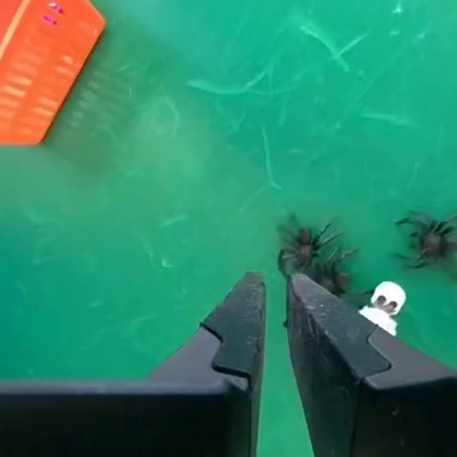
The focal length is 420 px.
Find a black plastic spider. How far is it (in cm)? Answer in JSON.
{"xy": [304, 240], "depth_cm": 18.9}
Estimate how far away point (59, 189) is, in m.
0.257
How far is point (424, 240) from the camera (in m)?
0.169
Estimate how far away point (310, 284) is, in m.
0.097
